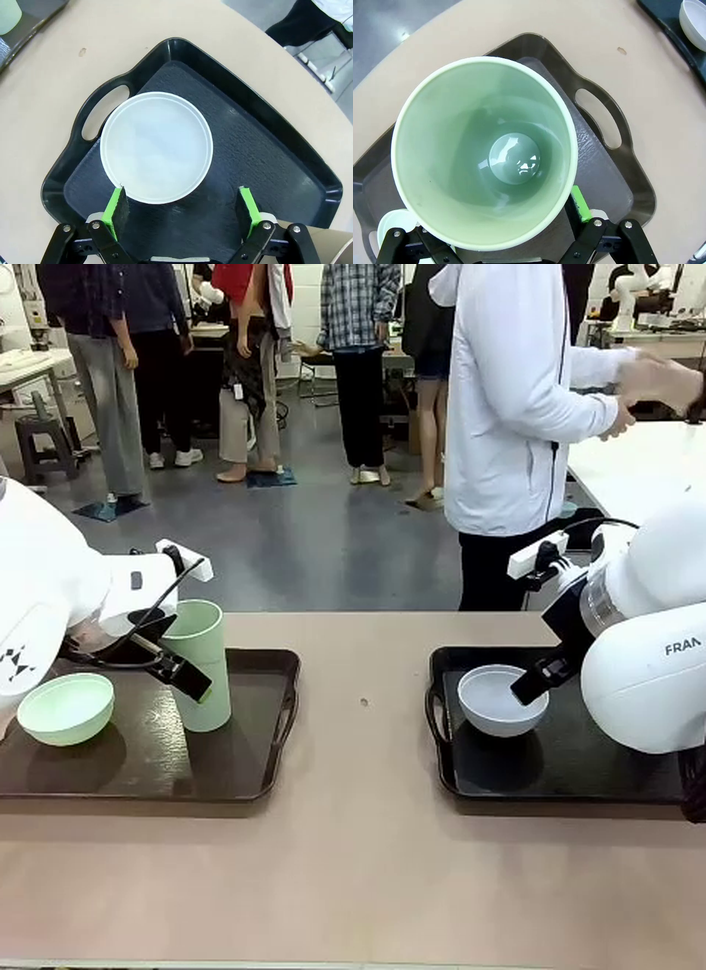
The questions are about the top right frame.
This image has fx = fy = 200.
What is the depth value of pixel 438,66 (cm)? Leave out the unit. 27.1
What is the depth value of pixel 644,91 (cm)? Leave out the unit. 24.7
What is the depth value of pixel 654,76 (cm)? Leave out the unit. 24.9
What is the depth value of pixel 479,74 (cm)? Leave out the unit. 9.4
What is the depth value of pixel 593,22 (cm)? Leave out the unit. 26.6
